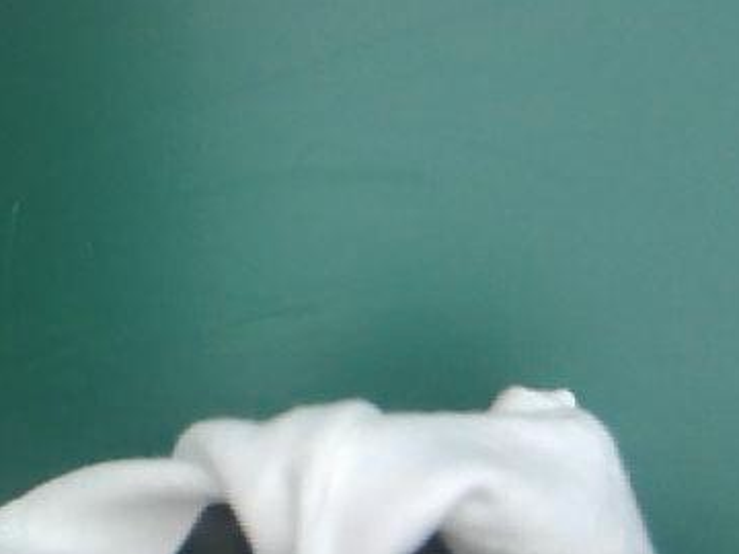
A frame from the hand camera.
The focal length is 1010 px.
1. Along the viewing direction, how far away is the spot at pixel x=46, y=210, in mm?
184 mm
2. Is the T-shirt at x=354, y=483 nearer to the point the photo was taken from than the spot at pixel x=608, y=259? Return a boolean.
true
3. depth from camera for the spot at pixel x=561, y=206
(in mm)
176 mm
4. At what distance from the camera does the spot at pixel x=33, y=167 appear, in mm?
185 mm
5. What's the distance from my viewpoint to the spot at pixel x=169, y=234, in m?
0.182 m
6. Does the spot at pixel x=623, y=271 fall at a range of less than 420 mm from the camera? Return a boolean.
true
